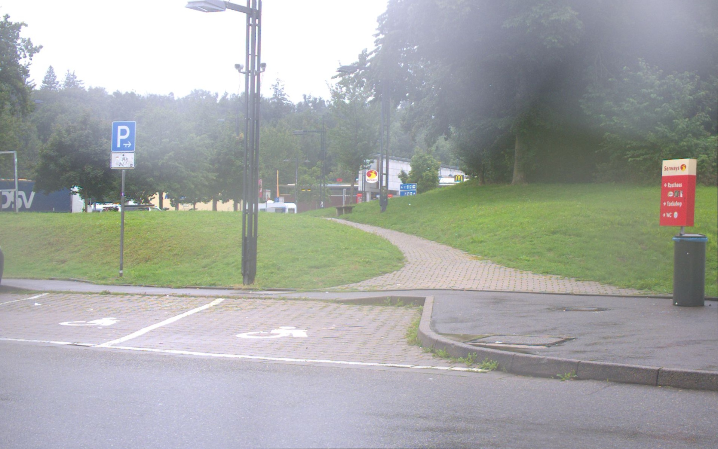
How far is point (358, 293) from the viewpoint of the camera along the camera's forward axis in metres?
21.1

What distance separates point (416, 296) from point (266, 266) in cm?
659

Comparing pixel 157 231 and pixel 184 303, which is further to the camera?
pixel 157 231

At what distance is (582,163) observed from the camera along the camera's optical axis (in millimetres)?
49778

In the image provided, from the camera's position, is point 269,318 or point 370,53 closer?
point 269,318

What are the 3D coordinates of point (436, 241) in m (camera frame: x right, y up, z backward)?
(2.02, -0.55, -32.51)

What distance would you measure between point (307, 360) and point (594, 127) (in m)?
37.3

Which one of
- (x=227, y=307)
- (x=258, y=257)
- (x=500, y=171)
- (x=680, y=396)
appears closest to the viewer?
(x=680, y=396)

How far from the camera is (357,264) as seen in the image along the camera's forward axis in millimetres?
24988

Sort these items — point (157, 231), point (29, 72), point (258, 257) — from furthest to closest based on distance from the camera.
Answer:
point (29, 72), point (157, 231), point (258, 257)

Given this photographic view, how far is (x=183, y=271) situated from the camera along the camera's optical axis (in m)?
25.8

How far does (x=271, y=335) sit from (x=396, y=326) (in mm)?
1714

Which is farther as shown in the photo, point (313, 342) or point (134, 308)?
point (134, 308)

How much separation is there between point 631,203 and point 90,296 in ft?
58.6

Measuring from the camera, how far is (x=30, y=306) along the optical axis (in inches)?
801

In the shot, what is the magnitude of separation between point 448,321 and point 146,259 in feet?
45.1

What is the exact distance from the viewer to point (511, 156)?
50772 mm

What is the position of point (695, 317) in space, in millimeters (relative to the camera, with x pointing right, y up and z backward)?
(4265, -1216, -16122)

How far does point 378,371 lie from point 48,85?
46.0m

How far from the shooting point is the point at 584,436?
8.66 meters

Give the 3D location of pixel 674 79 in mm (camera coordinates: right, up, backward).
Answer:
(10725, 4710, -43299)

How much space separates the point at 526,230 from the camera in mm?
30552

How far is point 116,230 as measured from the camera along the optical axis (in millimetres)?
30409
